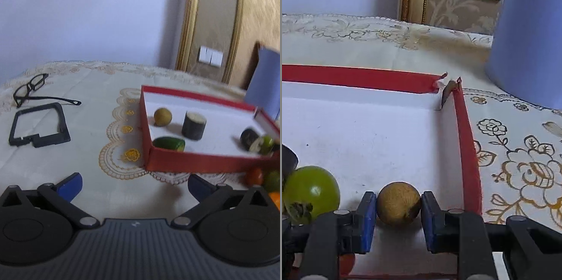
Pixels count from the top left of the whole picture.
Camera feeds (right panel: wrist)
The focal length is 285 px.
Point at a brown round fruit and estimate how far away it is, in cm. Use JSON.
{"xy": [398, 203], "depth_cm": 13.0}
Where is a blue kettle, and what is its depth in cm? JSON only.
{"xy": [559, 11], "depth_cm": 24.8}
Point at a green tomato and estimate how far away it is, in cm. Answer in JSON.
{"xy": [312, 193], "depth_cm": 13.9}
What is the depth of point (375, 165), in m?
0.200
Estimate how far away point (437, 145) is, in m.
0.221
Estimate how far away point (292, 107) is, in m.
0.249
